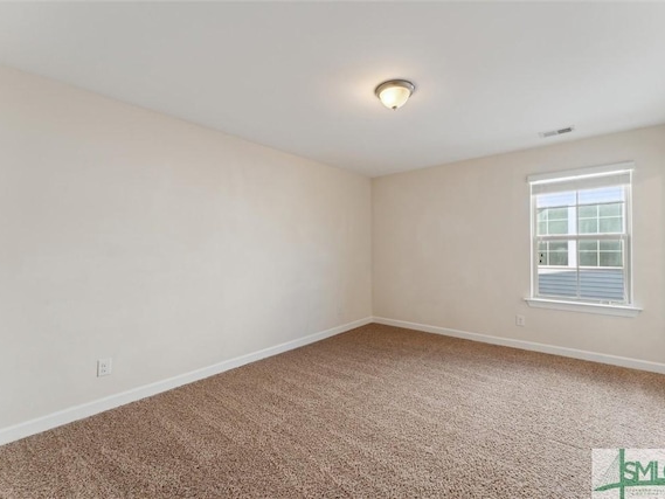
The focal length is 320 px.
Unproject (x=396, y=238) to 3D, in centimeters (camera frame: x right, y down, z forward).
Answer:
(101, -17, 505)

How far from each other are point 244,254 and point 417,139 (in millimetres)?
2284

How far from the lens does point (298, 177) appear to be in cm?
417

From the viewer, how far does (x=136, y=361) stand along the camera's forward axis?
2.73 meters

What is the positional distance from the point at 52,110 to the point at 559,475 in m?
3.96

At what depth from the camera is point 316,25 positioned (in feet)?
5.73

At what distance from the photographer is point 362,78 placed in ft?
7.51

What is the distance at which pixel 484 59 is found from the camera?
2.03m

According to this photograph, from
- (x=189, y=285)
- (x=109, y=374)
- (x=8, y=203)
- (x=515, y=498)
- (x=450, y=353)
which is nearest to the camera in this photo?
(x=515, y=498)

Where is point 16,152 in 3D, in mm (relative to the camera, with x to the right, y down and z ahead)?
(-2093, -644, 2178)

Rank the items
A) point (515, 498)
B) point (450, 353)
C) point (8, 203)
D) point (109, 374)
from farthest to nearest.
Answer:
point (450, 353) > point (109, 374) > point (8, 203) > point (515, 498)

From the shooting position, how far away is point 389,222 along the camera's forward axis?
513 centimetres

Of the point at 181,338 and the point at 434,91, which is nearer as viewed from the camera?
the point at 434,91

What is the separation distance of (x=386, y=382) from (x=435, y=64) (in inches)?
103

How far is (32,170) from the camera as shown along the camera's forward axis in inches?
87.9

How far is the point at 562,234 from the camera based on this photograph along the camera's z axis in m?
3.68

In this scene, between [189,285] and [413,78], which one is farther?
[189,285]

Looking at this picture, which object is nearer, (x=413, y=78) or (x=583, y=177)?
(x=413, y=78)

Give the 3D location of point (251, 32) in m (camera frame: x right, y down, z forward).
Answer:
(-0.45, -1.22, 1.82)

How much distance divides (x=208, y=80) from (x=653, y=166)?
4.13 metres

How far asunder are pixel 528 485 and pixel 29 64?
390 centimetres

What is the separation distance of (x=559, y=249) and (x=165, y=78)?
425 centimetres

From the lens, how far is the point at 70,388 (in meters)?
2.39
